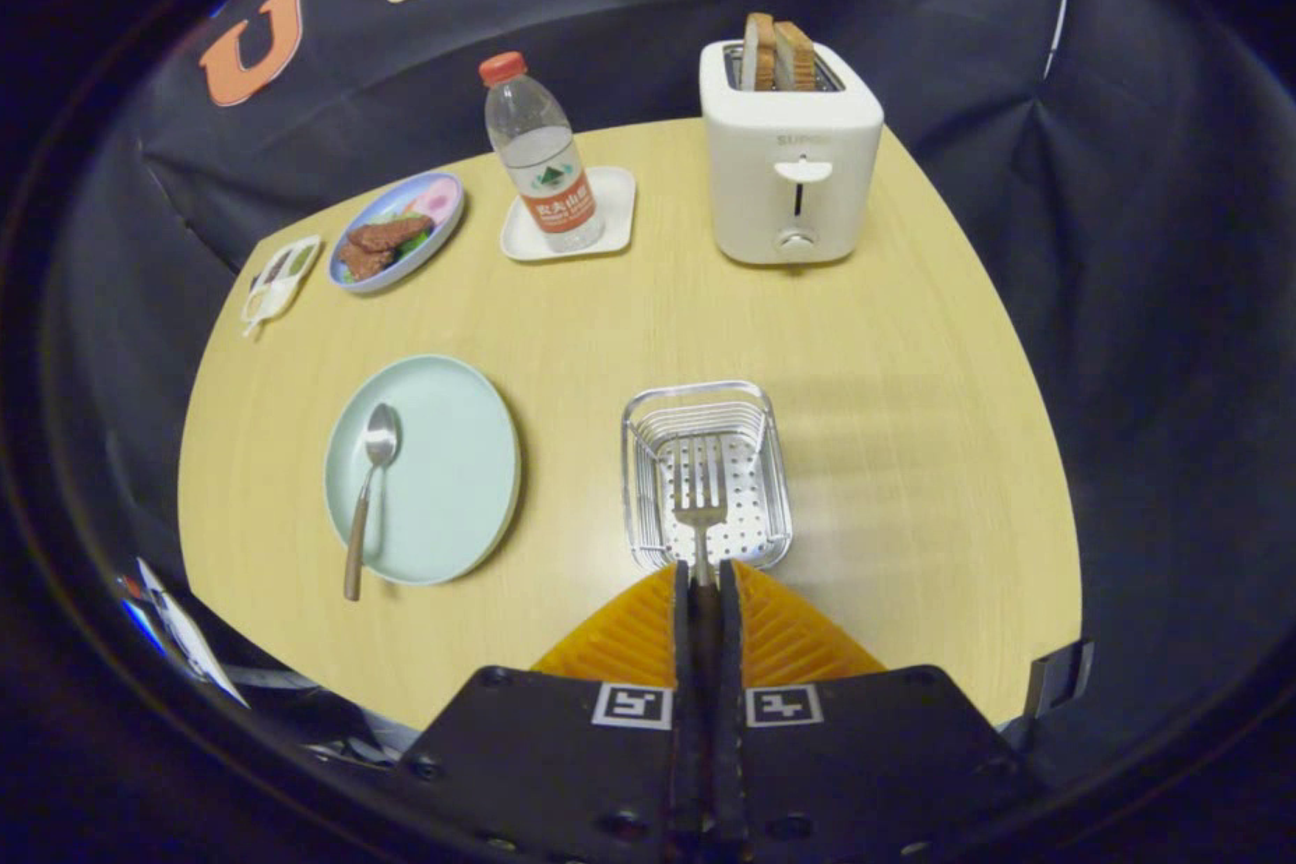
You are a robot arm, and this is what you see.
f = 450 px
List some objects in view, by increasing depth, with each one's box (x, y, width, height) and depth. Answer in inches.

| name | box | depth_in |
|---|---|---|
| white toaster | [700, 39, 184, 226] | 9.9 |
| bread slice | [774, 21, 42, 70] | 10.2 |
| plastic water bottle | [480, 52, 123, 201] | 10.2 |
| bread slice | [739, 13, 36, 78] | 10.4 |
| light green plate | [324, 355, 197, 230] | 11.3 |
| spoon | [344, 403, 55, 199] | 12.1 |
| brown meat piece | [338, 241, 56, 41] | 15.3 |
| brown meat piece | [349, 216, 83, 37] | 15.7 |

